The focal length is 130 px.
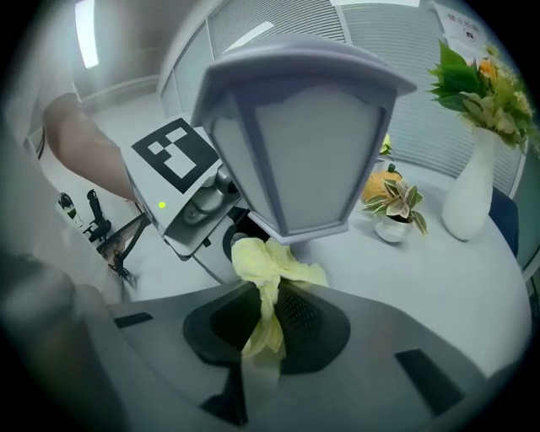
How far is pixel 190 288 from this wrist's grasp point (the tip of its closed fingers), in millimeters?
132

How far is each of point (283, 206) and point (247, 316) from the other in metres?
0.07

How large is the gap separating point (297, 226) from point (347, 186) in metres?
0.03

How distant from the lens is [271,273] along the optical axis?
0.264 ft

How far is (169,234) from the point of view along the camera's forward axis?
89mm

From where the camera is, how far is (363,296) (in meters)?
0.11

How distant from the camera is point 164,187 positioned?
70mm

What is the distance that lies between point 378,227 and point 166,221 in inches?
9.56

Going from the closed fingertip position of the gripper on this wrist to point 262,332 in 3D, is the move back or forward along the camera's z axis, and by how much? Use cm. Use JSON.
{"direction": "back", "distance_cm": 2.9}

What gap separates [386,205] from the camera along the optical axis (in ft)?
0.43

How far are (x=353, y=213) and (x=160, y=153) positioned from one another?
0.955ft

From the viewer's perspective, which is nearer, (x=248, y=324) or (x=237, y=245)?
(x=248, y=324)

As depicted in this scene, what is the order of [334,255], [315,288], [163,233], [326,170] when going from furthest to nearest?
[334,255] → [163,233] → [315,288] → [326,170]

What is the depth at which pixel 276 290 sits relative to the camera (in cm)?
7.9

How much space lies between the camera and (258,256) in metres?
0.09

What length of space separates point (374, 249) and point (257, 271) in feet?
0.58

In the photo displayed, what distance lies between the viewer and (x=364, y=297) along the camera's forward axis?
10.7 cm

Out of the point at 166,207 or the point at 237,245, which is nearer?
the point at 166,207

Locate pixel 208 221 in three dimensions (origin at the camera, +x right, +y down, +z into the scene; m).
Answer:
(-0.055, 0.006, 0.111)

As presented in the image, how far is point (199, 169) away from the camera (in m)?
0.09

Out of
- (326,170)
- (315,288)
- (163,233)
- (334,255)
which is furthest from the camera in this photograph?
(334,255)

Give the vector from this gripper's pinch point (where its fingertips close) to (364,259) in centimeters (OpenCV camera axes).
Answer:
(13.7, 0.7, 3.8)

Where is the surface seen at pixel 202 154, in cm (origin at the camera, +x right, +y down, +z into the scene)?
(-5.5, -5.1, 9.4)

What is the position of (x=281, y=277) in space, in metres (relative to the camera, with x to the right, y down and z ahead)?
(0.009, 0.043, 0.082)

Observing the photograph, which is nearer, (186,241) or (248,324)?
(248,324)

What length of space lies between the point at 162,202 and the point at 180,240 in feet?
0.13

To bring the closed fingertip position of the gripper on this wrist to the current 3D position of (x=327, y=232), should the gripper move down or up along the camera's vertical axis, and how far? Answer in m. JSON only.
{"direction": "up", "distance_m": 0.044}
